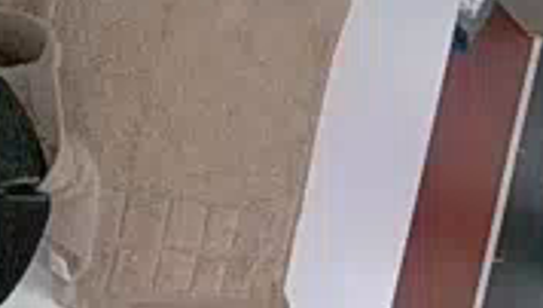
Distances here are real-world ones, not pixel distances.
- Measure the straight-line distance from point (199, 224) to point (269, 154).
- Approximately 7.1 cm.
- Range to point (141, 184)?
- About 36.0 cm from the camera.
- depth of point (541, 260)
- Approximately 359.2 cm.
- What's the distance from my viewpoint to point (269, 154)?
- Estimated at 43.5 cm.
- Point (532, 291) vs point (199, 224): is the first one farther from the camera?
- Yes
